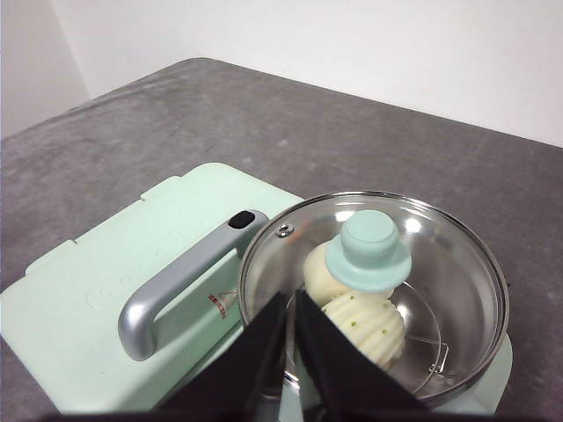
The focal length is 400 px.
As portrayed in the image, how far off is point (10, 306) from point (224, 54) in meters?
0.727

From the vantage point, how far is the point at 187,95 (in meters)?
0.796

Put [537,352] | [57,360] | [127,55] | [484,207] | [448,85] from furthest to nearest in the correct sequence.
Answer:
[127,55]
[448,85]
[484,207]
[537,352]
[57,360]

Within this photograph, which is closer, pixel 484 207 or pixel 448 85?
pixel 484 207

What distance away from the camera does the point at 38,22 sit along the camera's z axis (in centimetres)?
111.1

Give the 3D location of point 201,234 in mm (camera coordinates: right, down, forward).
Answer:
(-79, 23, 361)

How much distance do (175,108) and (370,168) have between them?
0.403 m

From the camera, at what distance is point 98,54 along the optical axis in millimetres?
1219

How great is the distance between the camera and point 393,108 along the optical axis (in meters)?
0.697

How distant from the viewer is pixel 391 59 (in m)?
0.665

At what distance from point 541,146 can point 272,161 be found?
0.392 meters

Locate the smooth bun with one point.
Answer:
(321, 271)

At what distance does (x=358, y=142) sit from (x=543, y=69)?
0.263 meters

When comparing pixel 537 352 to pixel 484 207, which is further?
pixel 484 207

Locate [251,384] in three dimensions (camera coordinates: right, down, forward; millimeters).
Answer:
(-7, 32, 73)

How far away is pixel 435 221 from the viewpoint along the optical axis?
275mm

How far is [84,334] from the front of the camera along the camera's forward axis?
0.940 ft

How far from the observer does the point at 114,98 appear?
2.648ft
